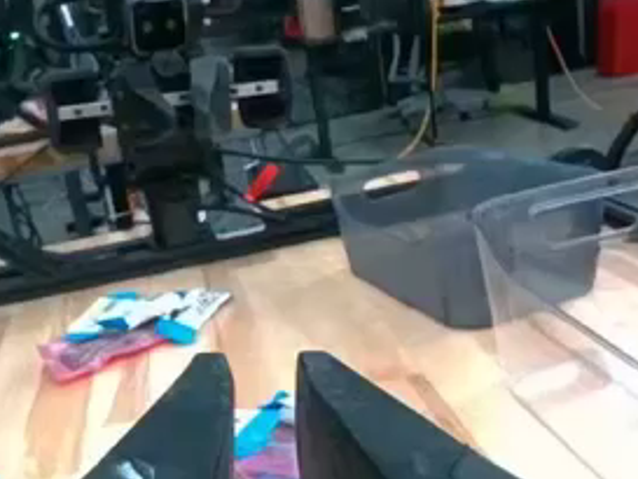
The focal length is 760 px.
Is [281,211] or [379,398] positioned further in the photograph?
[281,211]

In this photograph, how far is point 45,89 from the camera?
1.800 ft

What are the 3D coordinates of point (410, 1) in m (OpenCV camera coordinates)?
(0.461, -1.245, 4.142)

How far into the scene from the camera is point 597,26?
5.210 m

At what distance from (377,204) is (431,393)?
24.8 centimetres

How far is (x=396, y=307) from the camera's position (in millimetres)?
598

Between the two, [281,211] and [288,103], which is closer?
[288,103]

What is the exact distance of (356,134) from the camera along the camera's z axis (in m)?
4.535

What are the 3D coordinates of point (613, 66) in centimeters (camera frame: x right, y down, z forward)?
(182.9, -108.5, 514.7)

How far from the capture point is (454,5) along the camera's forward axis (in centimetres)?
433.4

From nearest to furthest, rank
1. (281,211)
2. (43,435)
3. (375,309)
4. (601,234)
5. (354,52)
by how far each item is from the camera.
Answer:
1. (43,435)
2. (601,234)
3. (375,309)
4. (281,211)
5. (354,52)

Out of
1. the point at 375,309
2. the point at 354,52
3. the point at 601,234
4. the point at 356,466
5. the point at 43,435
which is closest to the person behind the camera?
the point at 356,466

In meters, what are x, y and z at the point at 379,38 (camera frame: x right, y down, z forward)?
(0.317, -1.098, 4.308)

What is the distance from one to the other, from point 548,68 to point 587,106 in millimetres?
344

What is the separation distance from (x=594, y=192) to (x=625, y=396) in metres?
0.128

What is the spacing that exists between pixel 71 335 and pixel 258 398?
0.205m

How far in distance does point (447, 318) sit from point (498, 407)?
0.112 metres

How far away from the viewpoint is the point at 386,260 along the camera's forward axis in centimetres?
60.6

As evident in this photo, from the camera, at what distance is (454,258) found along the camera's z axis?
20.72 inches

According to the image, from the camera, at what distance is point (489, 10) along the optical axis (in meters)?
4.500

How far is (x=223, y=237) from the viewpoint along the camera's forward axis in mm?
758

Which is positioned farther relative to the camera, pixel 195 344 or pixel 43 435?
pixel 195 344

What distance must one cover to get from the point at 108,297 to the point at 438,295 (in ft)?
1.008
